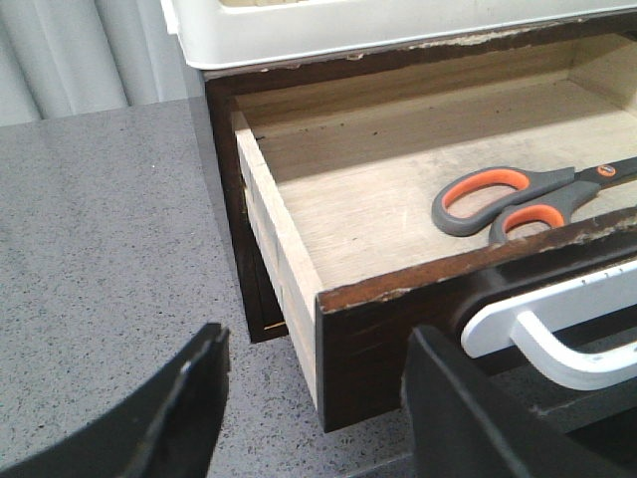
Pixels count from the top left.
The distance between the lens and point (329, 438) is 12.5 inches.
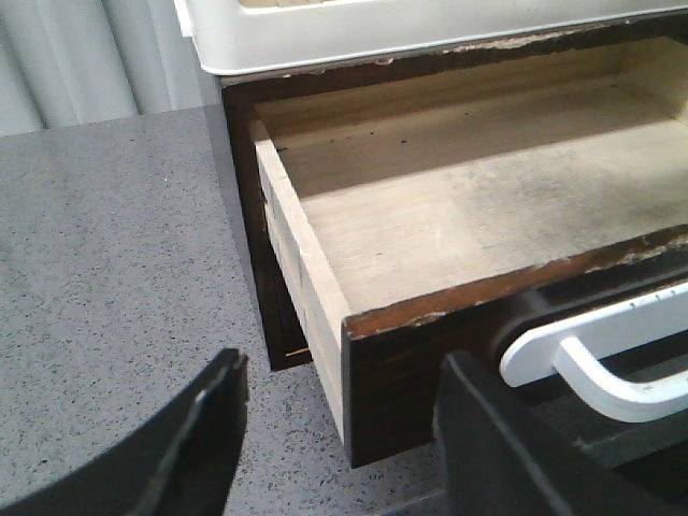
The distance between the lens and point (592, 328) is 7.2 inches.
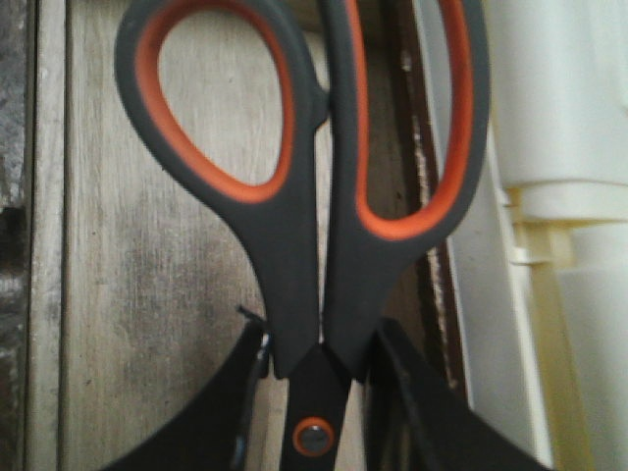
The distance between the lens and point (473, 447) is 2.7 inches.
